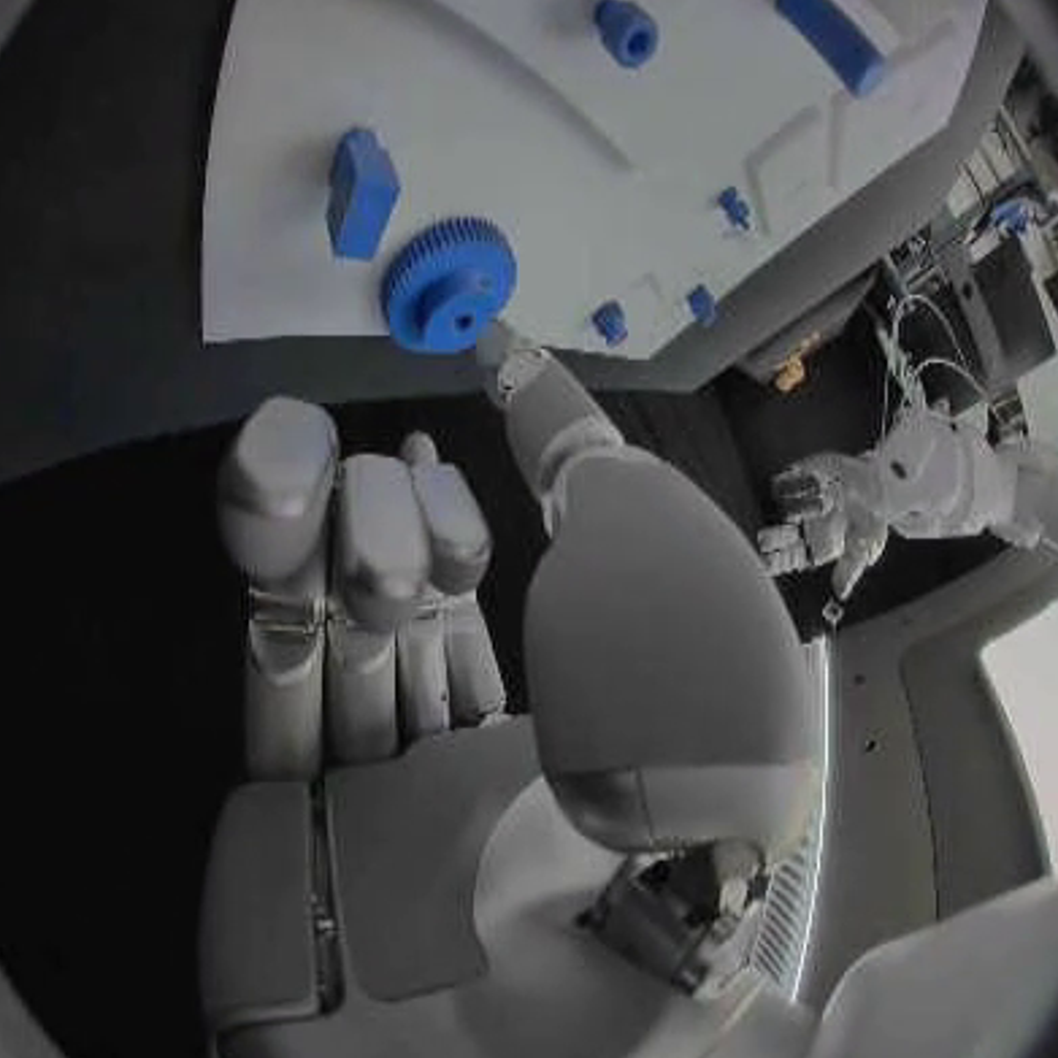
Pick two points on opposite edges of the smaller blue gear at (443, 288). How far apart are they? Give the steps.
True size ≈ 5.5 cm
Edges: (400, 341), (495, 227)
Apparent size = sqrt((495 - 400)^2 + (341 - 227)^2) = 148 px
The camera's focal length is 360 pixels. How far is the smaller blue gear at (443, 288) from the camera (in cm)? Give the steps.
Distance = focal length * true size / apparent size = 360 * 5.5 / 148 = 13.4 cm
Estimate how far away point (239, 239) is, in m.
0.083
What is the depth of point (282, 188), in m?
0.078
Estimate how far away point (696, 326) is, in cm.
35.8
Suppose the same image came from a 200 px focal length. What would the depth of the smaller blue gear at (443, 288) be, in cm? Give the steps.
Distance = focal length * true size / apparent size = 200 * 5.5 / 148 = 7.4 cm
